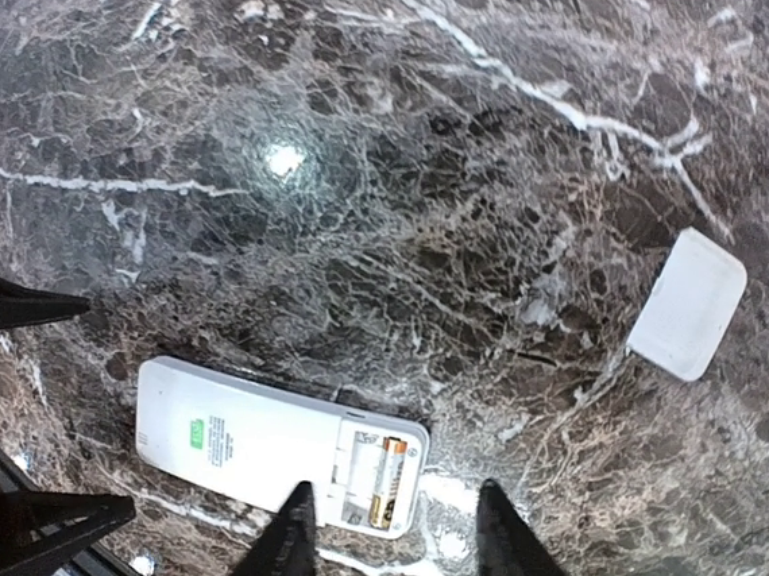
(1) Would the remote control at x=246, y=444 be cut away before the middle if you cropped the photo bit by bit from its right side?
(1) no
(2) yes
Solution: (1)
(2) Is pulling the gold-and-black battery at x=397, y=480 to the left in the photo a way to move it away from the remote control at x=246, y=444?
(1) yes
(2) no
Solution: (2)
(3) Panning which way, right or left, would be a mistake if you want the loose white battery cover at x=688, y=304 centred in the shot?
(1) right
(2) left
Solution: (2)
